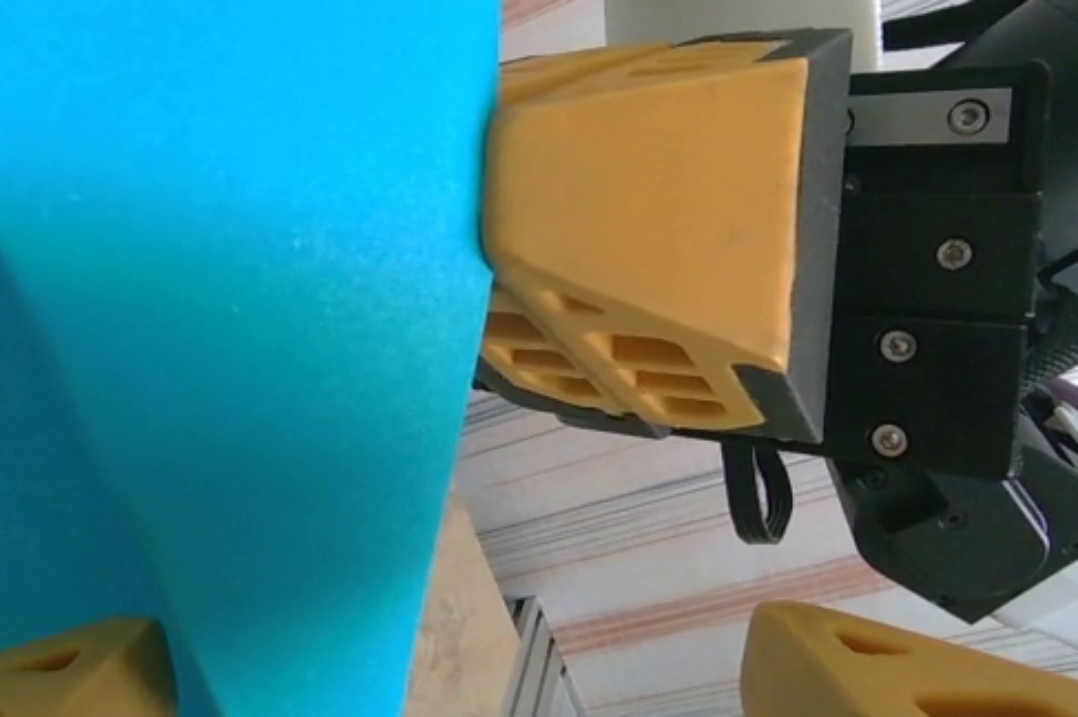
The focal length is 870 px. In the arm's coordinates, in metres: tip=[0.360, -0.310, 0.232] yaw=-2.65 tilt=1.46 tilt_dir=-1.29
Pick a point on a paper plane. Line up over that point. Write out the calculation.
Paper plane: pixel (142, 244)
Where the gripper would land: (373, 664)
Gap right in the picture ≈ -0.054 m
Gap up in the picture ≈ 0.005 m
Picture right, in the arm's axes = (cos(yaw), sin(yaw)) = (cos(-2.65), sin(-2.65)) = (-0.882, -0.472)
Picture up, in the arm's axes = (-sin(yaw), cos(yaw)) = (0.472, -0.882)
Move = gap right × picture right + gap up × picture up = -0.054 × (-0.882, -0.472) + 0.005 × (0.472, -0.882) = (0.050, 0.021) m
Target = tip + move = (0.360, -0.310) + (0.050, 0.021) = (0.410, -0.289) m
Length of the move = √(0.050² + 0.021²) = 0.054 m
Lined up before moving (within 0.02 m)? 0.054 ≥ 0.02, so no
